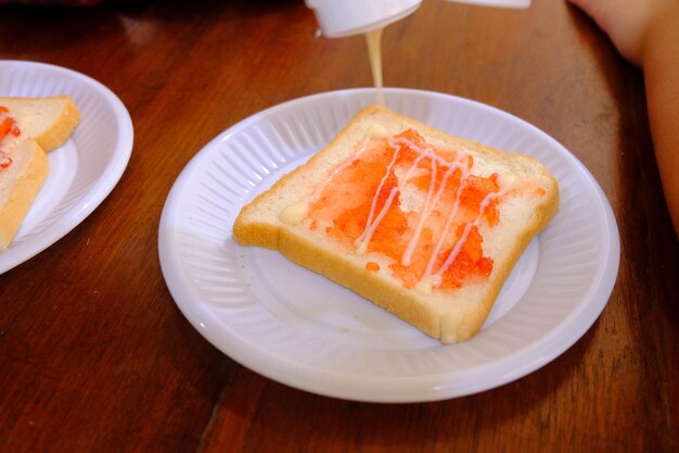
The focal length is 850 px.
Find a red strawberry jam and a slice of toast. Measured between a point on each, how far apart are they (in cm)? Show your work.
Red strawberry jam: pixel (410, 210), depth ≈ 38.0 cm
Slice of toast: pixel (406, 219), depth ≈ 37.2 cm
Gap in the image plane ≈ 0.5 cm
Depth gap = 38.0 - 37.2 = 0.8 cm
Total distance = √(gap in the image plane² + depth gap²) = √(0.5² + 0.8²) = 0.9 cm
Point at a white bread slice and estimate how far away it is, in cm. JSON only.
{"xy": [383, 285], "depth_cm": 35.2}
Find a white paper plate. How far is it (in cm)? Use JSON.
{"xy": [344, 321], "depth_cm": 35.2}
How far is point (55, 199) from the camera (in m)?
0.411
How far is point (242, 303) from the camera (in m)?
0.352
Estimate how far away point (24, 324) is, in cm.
35.1
